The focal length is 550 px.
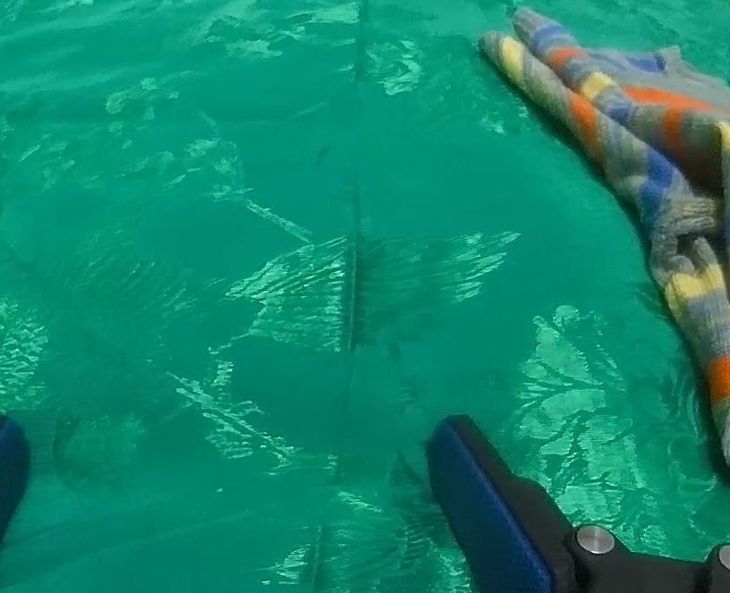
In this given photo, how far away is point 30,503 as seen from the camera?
0.101 m

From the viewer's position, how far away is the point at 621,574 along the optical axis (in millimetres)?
74

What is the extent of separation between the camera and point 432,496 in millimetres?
118

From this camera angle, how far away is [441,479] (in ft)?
0.377

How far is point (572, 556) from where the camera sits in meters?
0.080

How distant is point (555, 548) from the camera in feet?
0.264

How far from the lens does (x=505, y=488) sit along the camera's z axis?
94 millimetres

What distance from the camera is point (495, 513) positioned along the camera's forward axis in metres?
0.091
